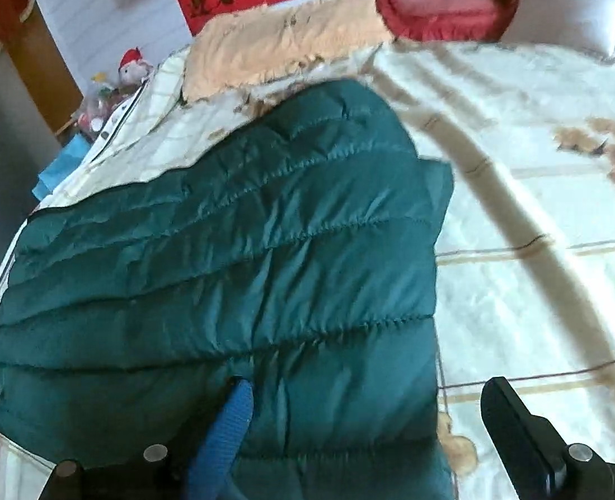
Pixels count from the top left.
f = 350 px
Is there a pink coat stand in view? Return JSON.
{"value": false}

Point to the bed, then give the depth in millimeters. Return JSON.
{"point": [582, 285], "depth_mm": 160}

At which pixel can you see a red cushion, and how far away, in millimeters? Return JSON.
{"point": [431, 7], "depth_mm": 731}

In this photo, does the spot at pixel [203, 319] lie less than 100mm from the point the shot was taken from? Return JSON.
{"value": false}

